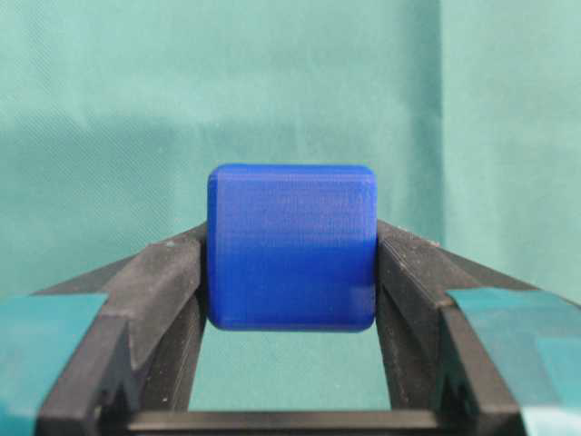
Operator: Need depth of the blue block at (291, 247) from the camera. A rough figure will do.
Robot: approx. 13 centimeters
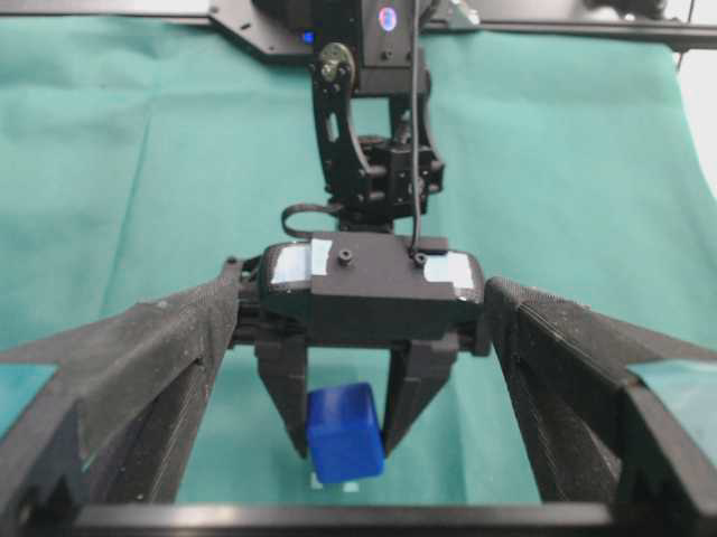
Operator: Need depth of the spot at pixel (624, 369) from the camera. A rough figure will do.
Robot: approx. 10 centimeters
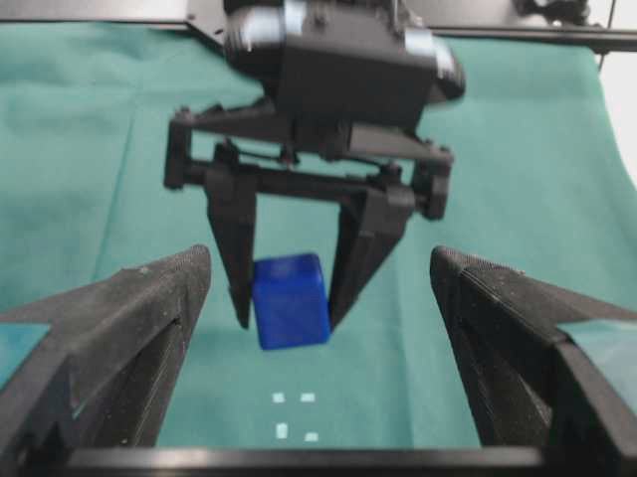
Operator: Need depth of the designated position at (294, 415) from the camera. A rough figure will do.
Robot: approx. 43 centimeters
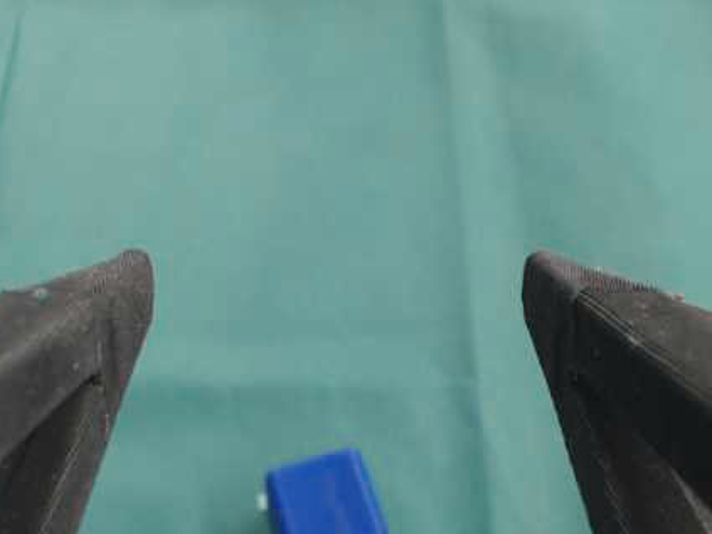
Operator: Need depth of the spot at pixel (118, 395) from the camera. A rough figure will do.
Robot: approx. 15 centimeters
